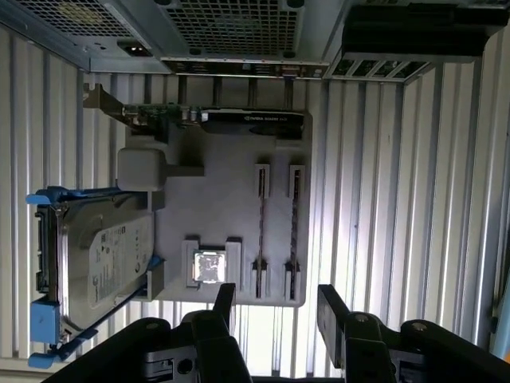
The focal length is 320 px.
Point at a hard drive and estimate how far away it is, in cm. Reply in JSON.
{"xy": [96, 238], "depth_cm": 24.2}
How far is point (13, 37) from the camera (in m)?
0.353
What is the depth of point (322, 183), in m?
0.346
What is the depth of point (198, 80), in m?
0.346
